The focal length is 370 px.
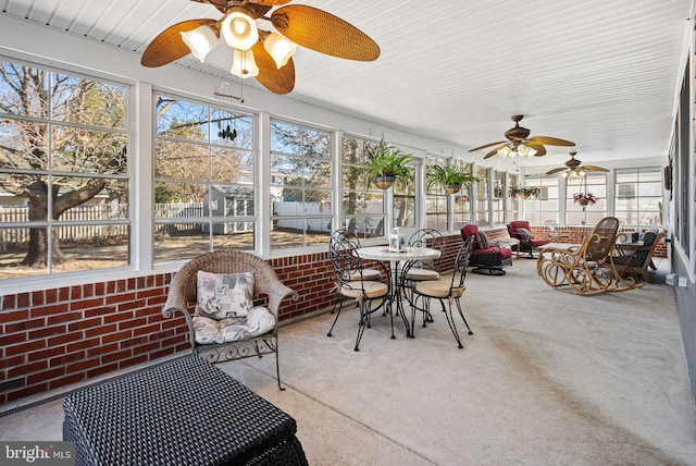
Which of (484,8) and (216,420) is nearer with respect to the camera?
(216,420)

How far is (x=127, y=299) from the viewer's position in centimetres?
279

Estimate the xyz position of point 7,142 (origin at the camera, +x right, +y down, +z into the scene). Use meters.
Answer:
(-2.23, -0.59, 2.40)

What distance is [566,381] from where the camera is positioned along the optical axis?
2.56m

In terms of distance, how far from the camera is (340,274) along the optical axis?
3.53 meters

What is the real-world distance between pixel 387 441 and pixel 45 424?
196 centimetres

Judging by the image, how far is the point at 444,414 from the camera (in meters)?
2.16

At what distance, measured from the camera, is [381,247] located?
13.8 feet

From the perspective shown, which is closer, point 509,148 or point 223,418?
point 223,418

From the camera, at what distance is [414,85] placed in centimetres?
364

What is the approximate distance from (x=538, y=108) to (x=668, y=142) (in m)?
4.30

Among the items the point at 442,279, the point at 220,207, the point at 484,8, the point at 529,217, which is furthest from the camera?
the point at 529,217

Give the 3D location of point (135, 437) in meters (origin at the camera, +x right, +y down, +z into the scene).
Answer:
(-0.75, 0.72, 1.29)

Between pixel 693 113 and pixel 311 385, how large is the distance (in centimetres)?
281

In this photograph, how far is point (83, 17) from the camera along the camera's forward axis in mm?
2344

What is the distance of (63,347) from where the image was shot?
250 centimetres

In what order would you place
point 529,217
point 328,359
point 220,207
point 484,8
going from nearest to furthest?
point 484,8
point 328,359
point 220,207
point 529,217

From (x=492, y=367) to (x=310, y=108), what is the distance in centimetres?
322

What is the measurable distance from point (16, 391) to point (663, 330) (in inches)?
211

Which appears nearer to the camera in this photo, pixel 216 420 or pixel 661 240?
pixel 216 420

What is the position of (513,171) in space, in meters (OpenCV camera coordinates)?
(4.35, -1.61, 9.65)

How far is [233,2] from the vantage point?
147cm

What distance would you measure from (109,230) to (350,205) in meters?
2.83
